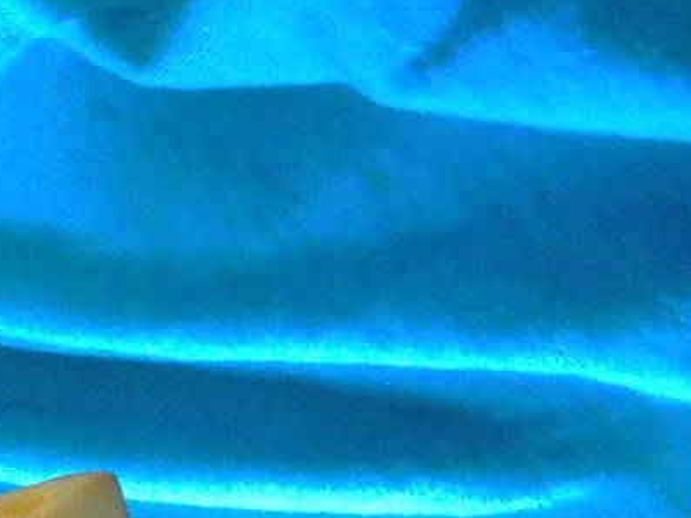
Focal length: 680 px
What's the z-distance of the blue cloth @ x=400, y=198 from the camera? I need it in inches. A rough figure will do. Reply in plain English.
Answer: Maybe 4 inches.
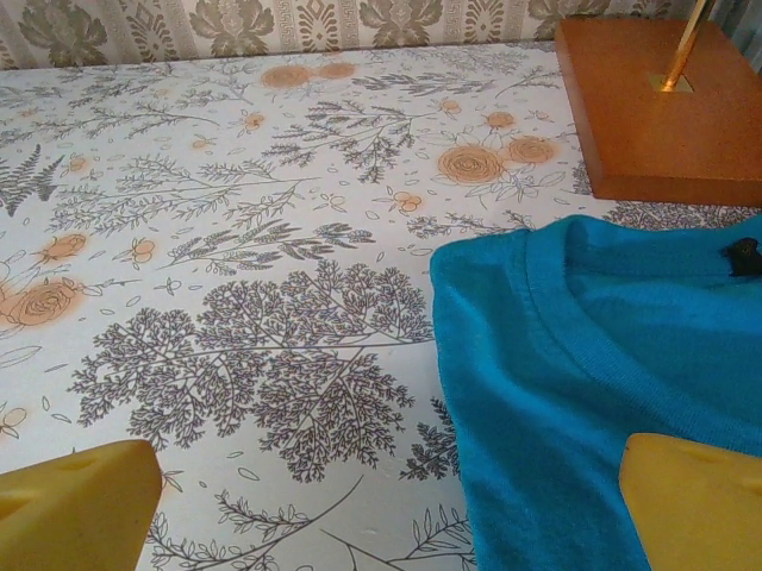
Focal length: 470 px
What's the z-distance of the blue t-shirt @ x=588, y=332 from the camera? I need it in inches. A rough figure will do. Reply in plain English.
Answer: Maybe 6 inches.
